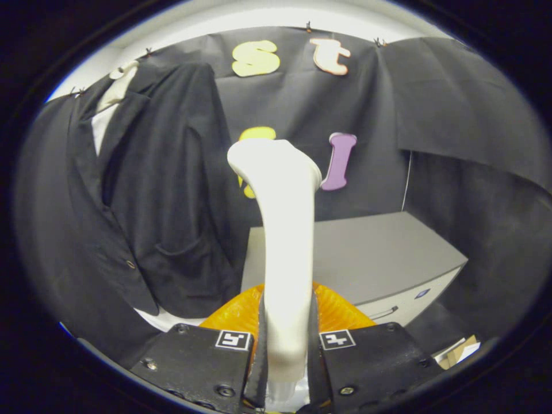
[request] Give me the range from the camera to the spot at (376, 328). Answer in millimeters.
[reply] Estimated at 59 millimeters.
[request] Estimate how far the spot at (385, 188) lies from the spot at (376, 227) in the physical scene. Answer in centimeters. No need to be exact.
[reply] Around 41 centimeters, point to point.
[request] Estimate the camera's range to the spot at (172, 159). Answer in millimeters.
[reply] The depth is 242 millimeters.
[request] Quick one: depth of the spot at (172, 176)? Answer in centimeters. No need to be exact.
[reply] Roughly 25 centimeters.
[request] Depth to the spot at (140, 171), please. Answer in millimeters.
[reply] Close to 237 millimeters.
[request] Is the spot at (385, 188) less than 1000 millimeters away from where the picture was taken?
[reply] Yes.
